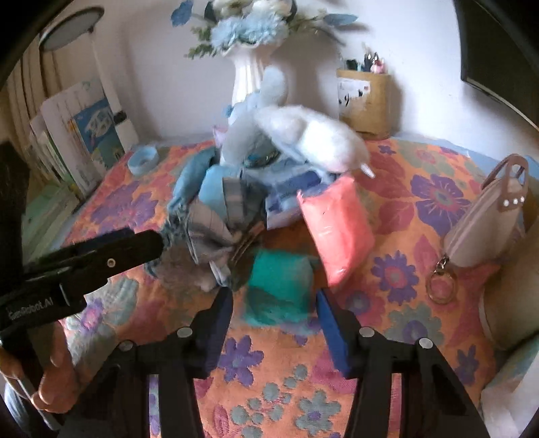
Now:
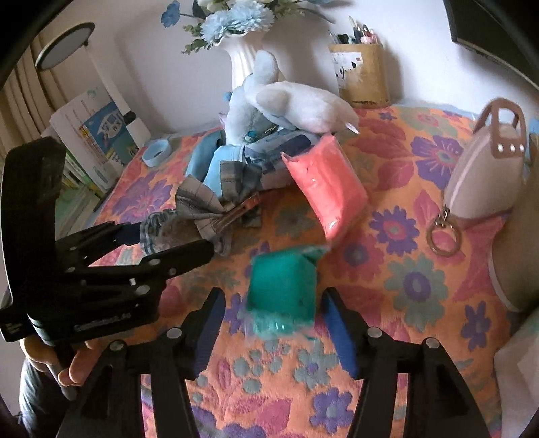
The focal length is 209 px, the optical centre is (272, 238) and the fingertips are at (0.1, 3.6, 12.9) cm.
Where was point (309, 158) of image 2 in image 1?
[326, 202]
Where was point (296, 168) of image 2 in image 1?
[312, 212]
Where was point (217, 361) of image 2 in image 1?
[212, 409]
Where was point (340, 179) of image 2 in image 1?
[354, 228]
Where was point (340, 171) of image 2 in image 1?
[355, 219]
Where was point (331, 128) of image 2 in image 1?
[348, 168]
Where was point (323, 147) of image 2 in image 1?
[341, 192]
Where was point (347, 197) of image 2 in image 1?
[357, 247]
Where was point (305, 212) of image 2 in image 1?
[307, 252]
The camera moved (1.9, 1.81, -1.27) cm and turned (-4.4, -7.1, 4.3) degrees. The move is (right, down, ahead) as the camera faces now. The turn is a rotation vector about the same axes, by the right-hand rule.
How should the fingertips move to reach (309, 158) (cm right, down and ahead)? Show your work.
In image 1: (326, 202)
Lens distortion: small
Corrected for the turn = (326, 202) rotated by (4.4, 7.1, -4.3) degrees = (352, 178)
Shift in x = 352 − 309 = 43 px
Pixels from centre = 352 − 272 = 80 px
Depth = (focal length × move right − pixels from centre × move ahead) / shift = (209 × 1.9 − 80 × (-1.27)) / 43 = (397.1 − (-101.6)) / 43 = 498.7 / 43 = 11.6 cm
Right of the camera ≈ 2.2 cm
Down from the camera ≈ -4.8 cm
From the fingertips = (right, down, depth) − fingertips = (2.2, -4.8, 11.6) − (0.1, 3.6, 12.9) = (2.1, -8.4, -1.3) cm
Between the fingers? no
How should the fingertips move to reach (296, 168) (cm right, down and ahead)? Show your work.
In image 1: (312, 212)
Lens distortion: small
Corrected for the turn = (312, 212) rotated by (4.4, 7.1, -4.3) degrees = (338, 190)
Shift in x = 338 − 296 = 42 px
Pixels from centre = 338 − 272 = 66 px
Depth = (focal length × move right − pixels from centre × move ahead) / shift = (209 × 1.9 − 66 × (-1.27)) / 42 = (397.1 − (-83.82)) / 42 = 480.92 / 42 = 11.5 cm
Right of the camera ≈ 1.4 cm
Down from the camera ≈ -4.1 cm
From the fingertips = (right, down, depth) − fingertips = (1.4, -4.1, 11.5) − (0.1, 3.6, 12.9) = (1.3, -7.7, -1.4) cm
Between the fingers? no
